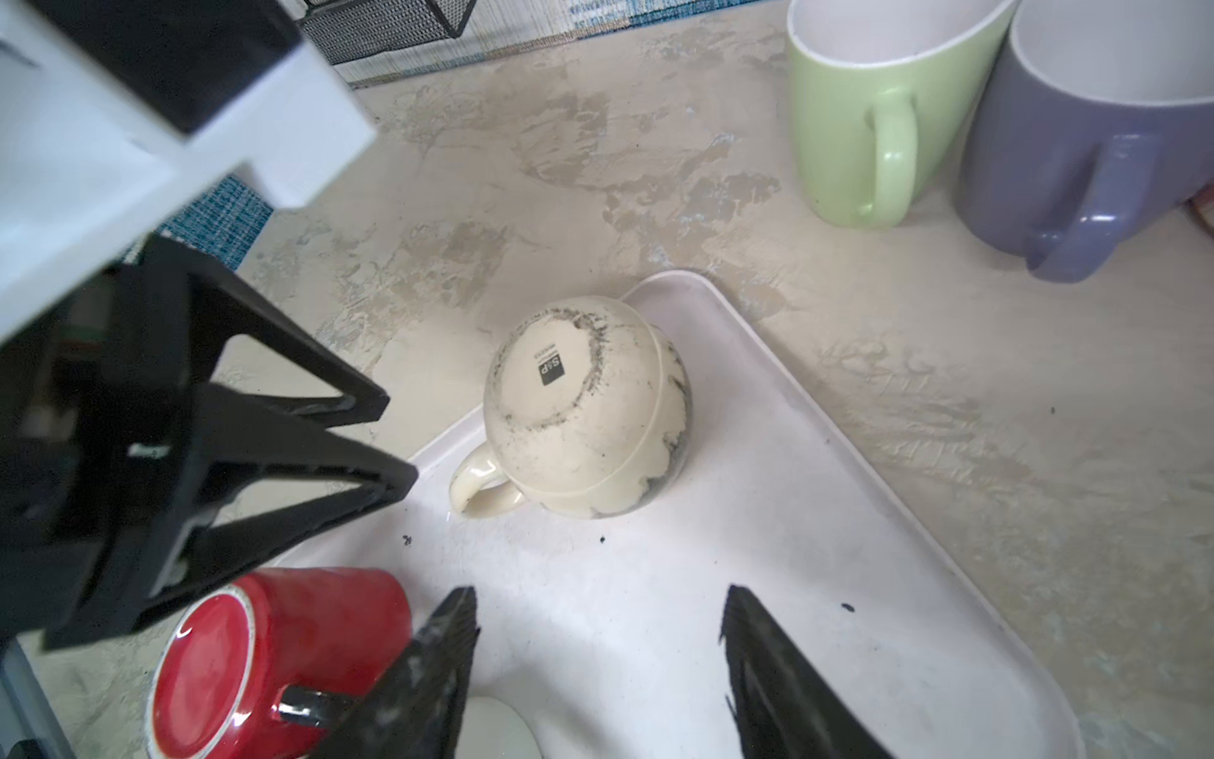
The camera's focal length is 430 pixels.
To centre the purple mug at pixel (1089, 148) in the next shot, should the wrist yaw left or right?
right
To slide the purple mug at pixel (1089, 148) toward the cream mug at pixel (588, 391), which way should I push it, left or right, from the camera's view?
left
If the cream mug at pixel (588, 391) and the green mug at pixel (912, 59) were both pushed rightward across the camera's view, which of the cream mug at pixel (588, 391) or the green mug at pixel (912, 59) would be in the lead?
the green mug
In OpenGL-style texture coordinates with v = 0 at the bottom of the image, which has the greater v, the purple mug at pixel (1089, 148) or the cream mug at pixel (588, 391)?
the purple mug
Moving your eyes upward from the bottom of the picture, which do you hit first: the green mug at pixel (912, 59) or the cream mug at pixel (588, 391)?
the cream mug
